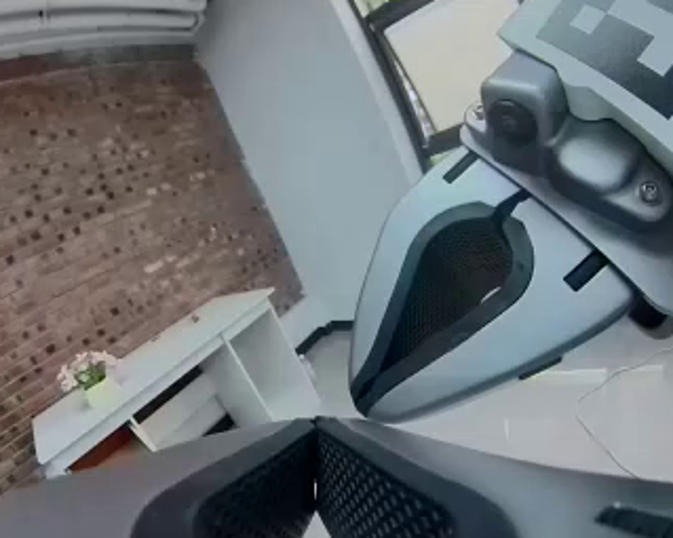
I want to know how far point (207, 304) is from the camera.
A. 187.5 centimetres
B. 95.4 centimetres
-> A
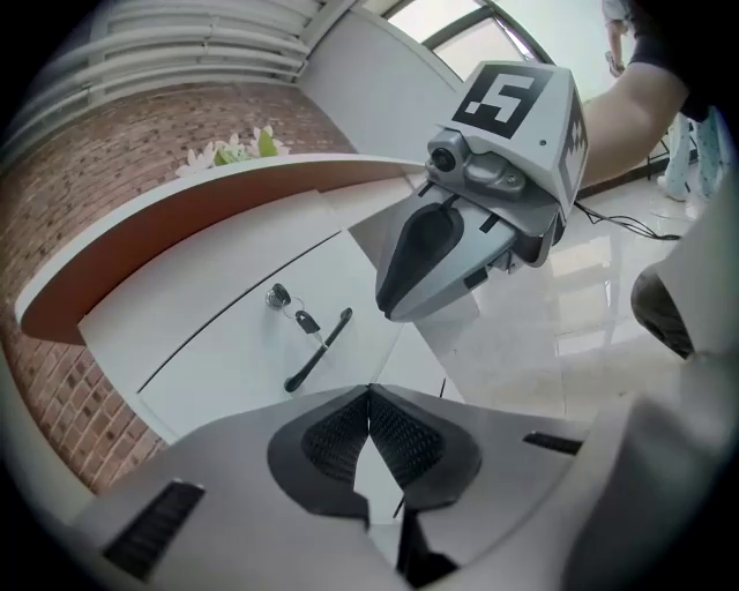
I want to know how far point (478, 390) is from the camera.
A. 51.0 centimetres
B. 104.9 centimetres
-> A
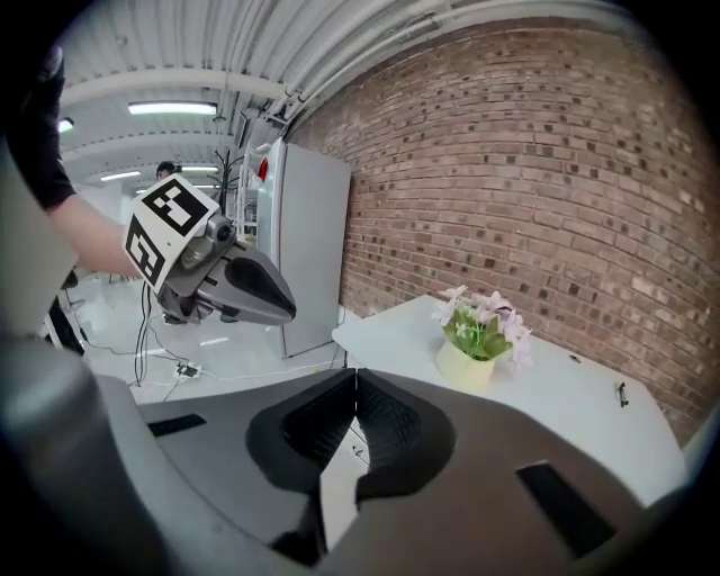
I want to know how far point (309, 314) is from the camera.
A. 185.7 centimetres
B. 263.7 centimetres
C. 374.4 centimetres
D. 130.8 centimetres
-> D
